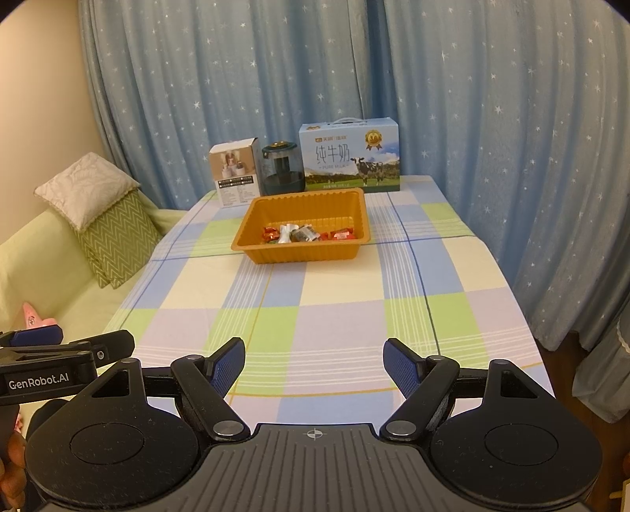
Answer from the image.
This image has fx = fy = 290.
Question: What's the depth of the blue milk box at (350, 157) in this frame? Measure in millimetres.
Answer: about 779 millimetres

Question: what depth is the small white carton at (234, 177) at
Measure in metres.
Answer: about 0.828 metres

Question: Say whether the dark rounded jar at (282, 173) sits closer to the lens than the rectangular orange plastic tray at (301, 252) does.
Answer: no

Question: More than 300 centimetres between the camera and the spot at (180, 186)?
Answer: no

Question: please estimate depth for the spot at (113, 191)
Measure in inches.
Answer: about 45.8 inches

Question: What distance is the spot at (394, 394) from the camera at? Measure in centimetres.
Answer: about 35.6 centimetres

